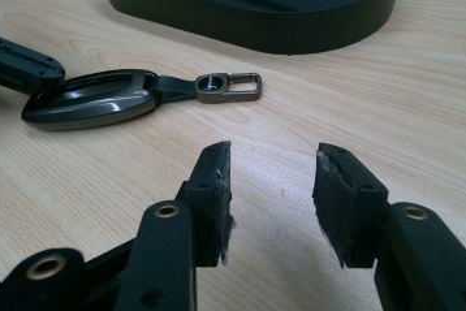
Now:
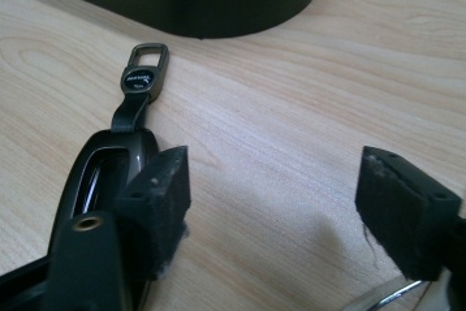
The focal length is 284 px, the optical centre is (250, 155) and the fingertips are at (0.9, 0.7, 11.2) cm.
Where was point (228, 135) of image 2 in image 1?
[325, 130]
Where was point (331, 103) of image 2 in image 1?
[421, 103]
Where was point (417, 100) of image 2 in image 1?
out of view
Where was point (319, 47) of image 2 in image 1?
[402, 57]
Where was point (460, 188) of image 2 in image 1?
out of view
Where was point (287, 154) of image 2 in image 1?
[381, 145]
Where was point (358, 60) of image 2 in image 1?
[443, 66]
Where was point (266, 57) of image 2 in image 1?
[352, 67]
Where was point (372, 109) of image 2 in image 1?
[465, 108]
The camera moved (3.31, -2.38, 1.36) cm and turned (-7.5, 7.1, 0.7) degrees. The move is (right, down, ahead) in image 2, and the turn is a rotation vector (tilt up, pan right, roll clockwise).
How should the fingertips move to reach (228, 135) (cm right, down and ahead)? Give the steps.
In image 1: (325, 130)
Lens distortion: small
With the camera's turn undone = (325, 130) rotated by (7.5, -7.1, -0.7) degrees = (289, 92)
Disparity in x = 289 - 228 = 61 px
Pixels from centre = 289 - 250 = 39 px
Depth = (focal length · move right - pixels from centre · move ahead) / disparity = (284 · 3.31 - 39 · 1.36) / 61 = (940.04 - 53.04) / 61 = 887 / 61 = 14.5 cm
Right of the camera = (x - centre x) · depth / focal length = (228 - 250) · 14.5 / 284 = -1.1 cm
Down from the camera = (y - centre y) · depth / focal length = (135 - 155) · 14.5 / 284 = -1.0 cm
From the fingertips = (right, down, depth) - fingertips = (-1.1, -1.0, 14.5) - (0.9, 0.7, 11.2) = (-2.0, -1.7, 3.3) cm
Between the fingers? no
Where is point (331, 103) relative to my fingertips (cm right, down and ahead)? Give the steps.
In image 1: (421, 103)
Lens distortion: small
With the camera's turn undone = (421, 103) rotated by (7.5, -7.1, -0.7) degrees = (380, 66)
Disparity in x = 380 - 331 = 49 px
Pixels from centre = 380 - 250 = 130 px
Depth = (focal length · move right - pixels from centre · move ahead) / disparity = (284 · 3.31 - 130 · 1.36) / 49 = (940.04 - 176.8) / 49 = 763.24 / 49 = 15.6 cm
Right of the camera = (x - centre x) · depth / focal length = (331 - 250) · 15.6 / 284 = 4.4 cm
Down from the camera = (y - centre y) · depth / focal length = (103 - 155) · 15.6 / 284 = -2.9 cm
From the fingertips = (right, down, depth) - fingertips = (4.4, -2.9, 15.6) - (0.9, 0.7, 11.2) = (3.5, -3.6, 4.4) cm
Between the fingers? no
